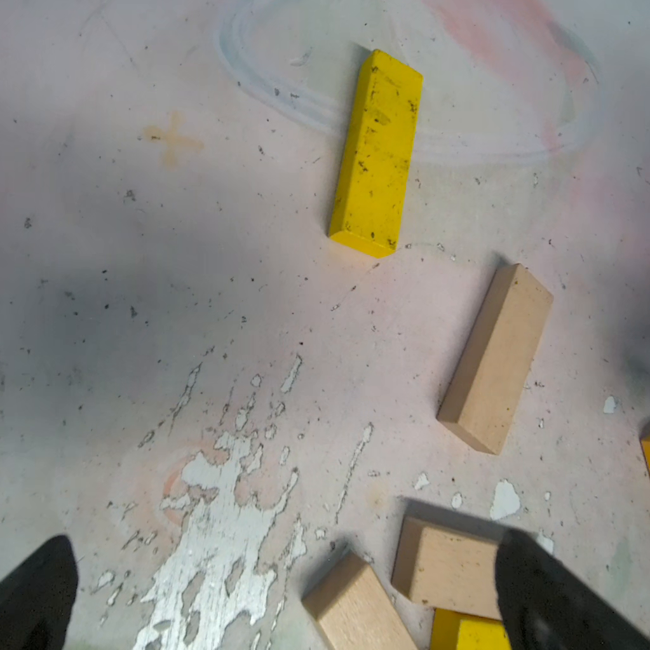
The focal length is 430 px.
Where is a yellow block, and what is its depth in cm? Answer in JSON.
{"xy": [365, 225], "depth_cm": 19.4}
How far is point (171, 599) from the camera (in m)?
0.157
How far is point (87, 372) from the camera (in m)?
0.156
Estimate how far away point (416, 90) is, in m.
0.217
